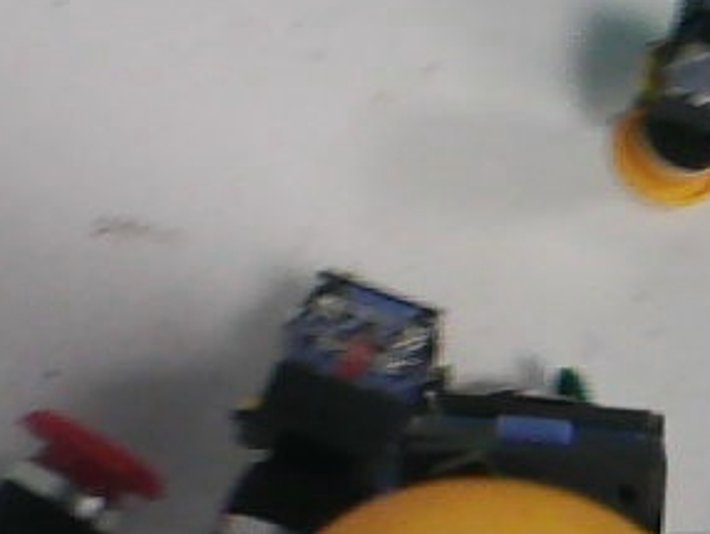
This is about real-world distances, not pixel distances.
Point <706, 450> is how far from point <80, 28>?
~20.1 cm.
At what distance from the camera does point <43, 271> appear?
~31.6 cm.
please estimate depth for point <80, 28>
~34.1 cm.
At what distance from the camera does point <440, 75> appear?
~34.6 cm.
Distance of point <706, 450> from the lens?
~30.9 cm.
How far are point <132, 517> and point <43, 271> from each other?
~6.6 cm.
Camera distance of point <656, 291>?
~32.6 cm.
the depth at point <60, 348>?
~30.9 cm.
